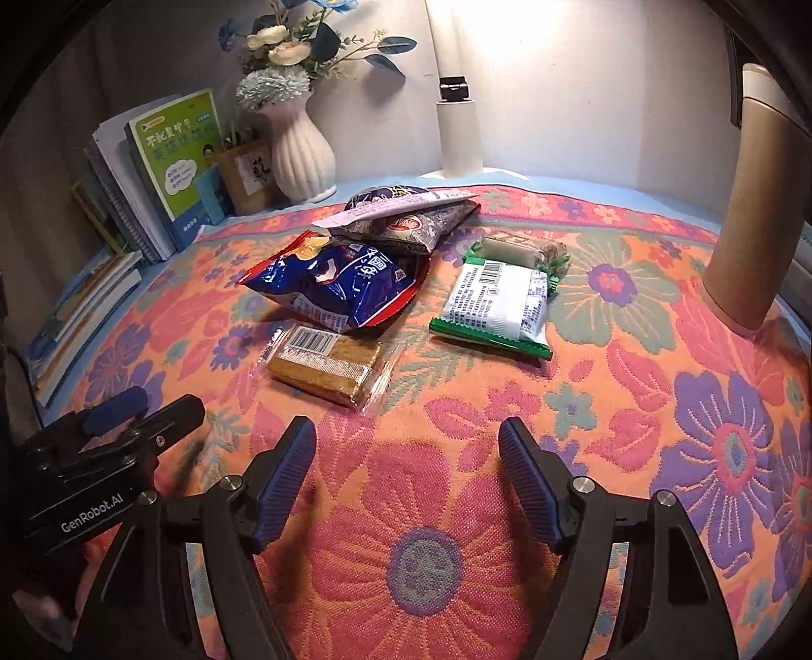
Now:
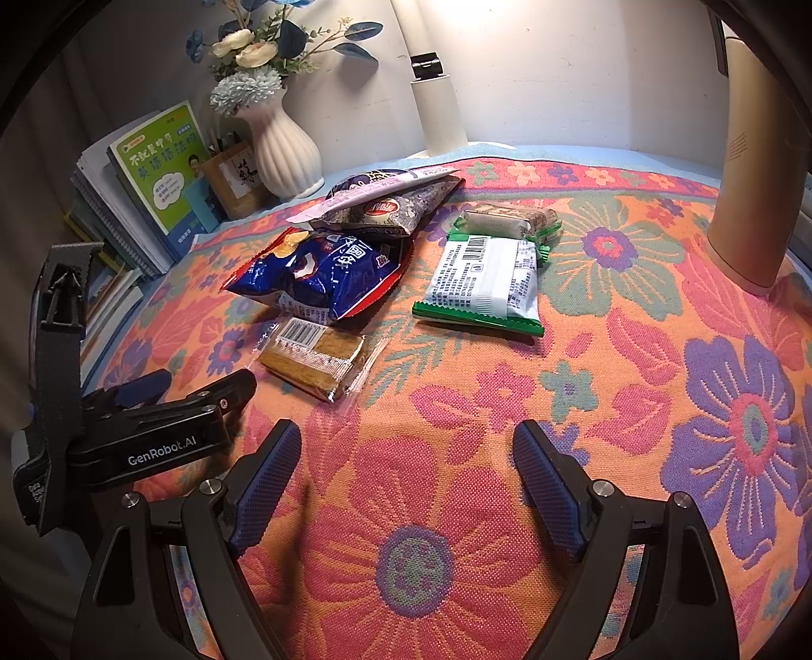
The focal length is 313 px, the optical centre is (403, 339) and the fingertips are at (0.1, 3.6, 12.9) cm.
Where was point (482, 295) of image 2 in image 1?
[498, 318]
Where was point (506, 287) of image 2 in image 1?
[519, 312]
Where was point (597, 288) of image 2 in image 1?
[599, 320]
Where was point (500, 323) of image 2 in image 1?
[513, 345]
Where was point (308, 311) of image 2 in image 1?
[324, 316]
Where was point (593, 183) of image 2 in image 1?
[600, 220]
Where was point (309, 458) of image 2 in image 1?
[321, 460]
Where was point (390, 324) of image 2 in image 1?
[405, 336]
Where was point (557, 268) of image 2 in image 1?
[564, 299]
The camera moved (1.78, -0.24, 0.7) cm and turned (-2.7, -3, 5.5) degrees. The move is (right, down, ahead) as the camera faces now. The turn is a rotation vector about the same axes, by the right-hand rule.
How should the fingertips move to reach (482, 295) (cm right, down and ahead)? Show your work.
Match in image 1: (498, 318)
Lens distortion: small
With the camera's turn undone = (498, 318) rotated by (2.7, 3, -5.5) degrees = (513, 293)
Parallax in x = 513 - 482 = 31 px
Pixels from centre = 513 - 403 = 110 px
Depth = (focal length * move right - pixels from centre * move ahead) / parallax = (313 * 1.78 - 110 * 0.7) / 31 = (557.14 - 77) / 31 = 480.14 / 31 = 15.5 cm
Right of the camera: about 4.1 cm
Down from the camera: about -2.2 cm
Offset = (right, down, depth) - fingertips = (4.1, -2.2, 15.5) - (0.1, 3.6, 12.9) = (4.0, -5.8, 2.6) cm
Between the fingers? no
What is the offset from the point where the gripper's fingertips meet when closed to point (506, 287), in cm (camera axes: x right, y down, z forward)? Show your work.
Match in image 1: (519, 312)
Lens distortion: too large to triangulate
Estimated depth: about 14.6 cm
Right of the camera: about 5.0 cm
Down from the camera: about -2.5 cm
Offset = (right, down, depth) - fingertips = (5.0, -2.5, 14.6) - (0.1, 3.6, 12.9) = (4.9, -6.1, 1.7) cm
Between the fingers? no
